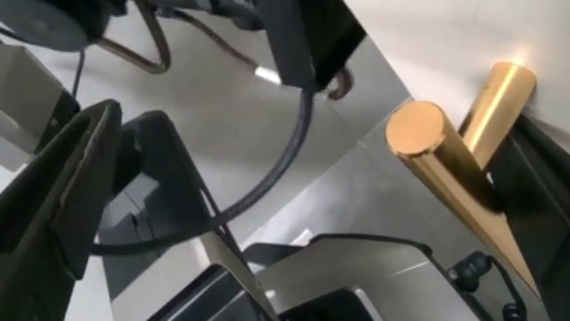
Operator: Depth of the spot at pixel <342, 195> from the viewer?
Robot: I'd say 1024 mm.
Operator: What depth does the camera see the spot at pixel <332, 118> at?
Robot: It's 919 mm away.
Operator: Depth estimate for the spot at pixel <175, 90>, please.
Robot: I'd estimate 740 mm.
